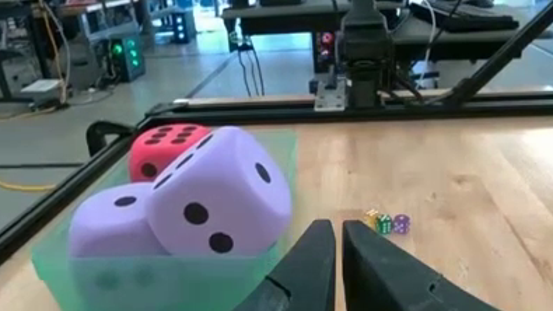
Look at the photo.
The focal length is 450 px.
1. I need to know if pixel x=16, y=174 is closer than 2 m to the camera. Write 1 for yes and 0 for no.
0
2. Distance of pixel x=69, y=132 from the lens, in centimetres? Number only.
330.6
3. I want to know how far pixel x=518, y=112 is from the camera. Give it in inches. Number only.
27.6
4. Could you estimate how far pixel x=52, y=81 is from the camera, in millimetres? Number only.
4081
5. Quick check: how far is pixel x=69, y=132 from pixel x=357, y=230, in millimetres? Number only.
3548
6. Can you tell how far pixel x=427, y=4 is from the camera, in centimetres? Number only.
117.4
